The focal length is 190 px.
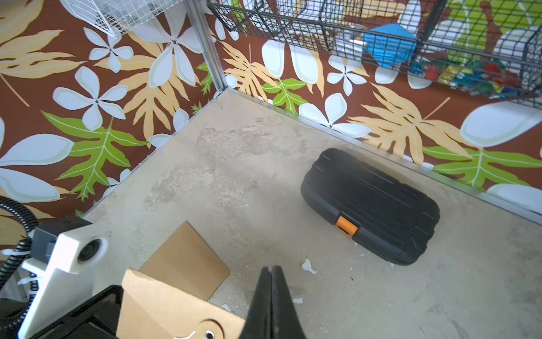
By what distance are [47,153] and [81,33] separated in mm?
278

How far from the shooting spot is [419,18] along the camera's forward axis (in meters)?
0.30

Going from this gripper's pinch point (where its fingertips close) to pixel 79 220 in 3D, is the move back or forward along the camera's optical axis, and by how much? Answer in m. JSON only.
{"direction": "forward", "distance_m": 0.091}

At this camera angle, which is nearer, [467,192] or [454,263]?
[454,263]

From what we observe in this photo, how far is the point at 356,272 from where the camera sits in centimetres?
38.3

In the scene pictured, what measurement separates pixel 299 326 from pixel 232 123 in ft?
2.10

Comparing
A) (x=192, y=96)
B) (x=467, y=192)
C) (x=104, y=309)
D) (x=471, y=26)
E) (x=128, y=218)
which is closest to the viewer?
(x=104, y=309)

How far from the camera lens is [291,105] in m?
0.65

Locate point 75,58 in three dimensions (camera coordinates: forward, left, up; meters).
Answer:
(0.438, 0.449, 0.238)

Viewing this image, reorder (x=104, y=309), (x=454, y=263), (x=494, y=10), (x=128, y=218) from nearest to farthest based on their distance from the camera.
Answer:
(x=104, y=309)
(x=494, y=10)
(x=454, y=263)
(x=128, y=218)

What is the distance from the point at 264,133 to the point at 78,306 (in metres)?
0.51

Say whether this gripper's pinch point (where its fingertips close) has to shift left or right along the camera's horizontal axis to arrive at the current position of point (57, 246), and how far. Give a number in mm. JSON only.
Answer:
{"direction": "left", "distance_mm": 178}

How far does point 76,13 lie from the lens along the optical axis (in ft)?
1.28

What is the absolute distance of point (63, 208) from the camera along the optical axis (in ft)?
1.77

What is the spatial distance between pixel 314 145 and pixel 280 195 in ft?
0.59

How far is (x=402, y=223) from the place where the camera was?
0.36m

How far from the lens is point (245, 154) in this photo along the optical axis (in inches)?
22.70

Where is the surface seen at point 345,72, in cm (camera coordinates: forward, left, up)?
(45.8, -18.2, 21.6)

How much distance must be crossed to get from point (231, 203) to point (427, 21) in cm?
48.4

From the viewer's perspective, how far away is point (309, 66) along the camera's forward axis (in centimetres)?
50.6

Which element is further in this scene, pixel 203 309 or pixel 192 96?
pixel 192 96

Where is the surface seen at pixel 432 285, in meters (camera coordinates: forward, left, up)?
(0.358, -0.306, -0.205)

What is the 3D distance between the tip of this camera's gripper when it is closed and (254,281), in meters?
0.35

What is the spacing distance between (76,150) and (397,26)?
2.538 feet

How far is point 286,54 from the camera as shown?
1.707 feet

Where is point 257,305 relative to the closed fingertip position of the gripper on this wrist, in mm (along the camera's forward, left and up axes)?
(-26, 5, 4)

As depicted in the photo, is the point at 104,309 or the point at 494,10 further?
the point at 494,10
